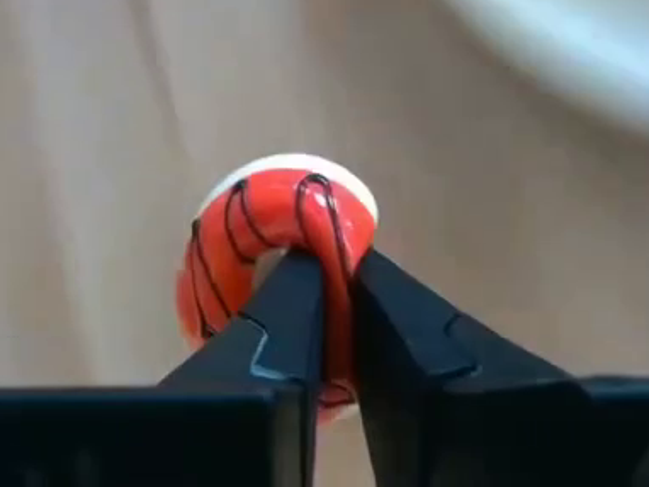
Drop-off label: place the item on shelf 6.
Q1. left or right of the jaws: the orange donut at (x=276, y=241)
A1. Left

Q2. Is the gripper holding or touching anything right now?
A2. Yes, its dark jaws are closed around one side of a red-orange toy-like donut with dark drizzle lines.

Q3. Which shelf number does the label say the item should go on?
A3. Shelf 6

Q4. Point the gripper at the orange donut at (x=276, y=241): going by the camera picture, up or down?
A4. Up

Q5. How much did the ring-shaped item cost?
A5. The photo doesn't show a price, so I can't tell what it cost.

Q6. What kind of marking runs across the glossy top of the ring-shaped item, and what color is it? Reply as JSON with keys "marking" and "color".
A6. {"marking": "thin zigzag drizzle lines", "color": "black or dark brown"}

